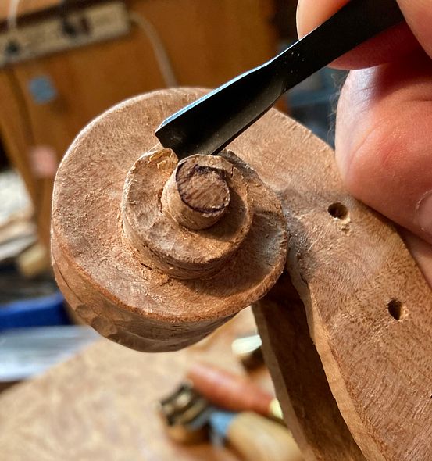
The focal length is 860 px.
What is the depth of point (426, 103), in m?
0.159
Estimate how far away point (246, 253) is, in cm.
15.1
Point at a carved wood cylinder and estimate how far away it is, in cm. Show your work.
Position in the image: (159, 231)
Edge pixels: (80, 135), (230, 316)
Span in pixels = √((230 − 80)² + (316 − 135)²) = 235 px
Actual span ≈ 4.1 cm
Distance from the camera = focal length × actual span ÷ span in pixels = 860 × 4.1 ÷ 235 = 15.0 cm
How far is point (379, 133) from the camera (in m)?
0.160
